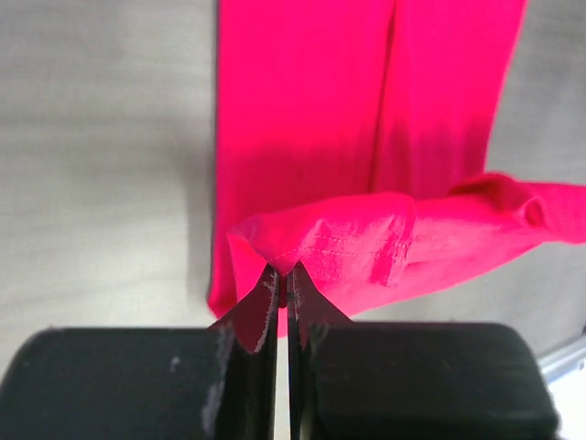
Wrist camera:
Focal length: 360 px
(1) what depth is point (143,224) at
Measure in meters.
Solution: 0.190 m
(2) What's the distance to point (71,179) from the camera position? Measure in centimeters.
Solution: 16.7 cm
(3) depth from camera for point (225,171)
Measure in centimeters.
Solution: 19.7 cm
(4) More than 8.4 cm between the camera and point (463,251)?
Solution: yes
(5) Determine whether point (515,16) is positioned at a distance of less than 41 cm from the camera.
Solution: yes
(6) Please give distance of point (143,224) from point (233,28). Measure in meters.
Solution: 0.109 m
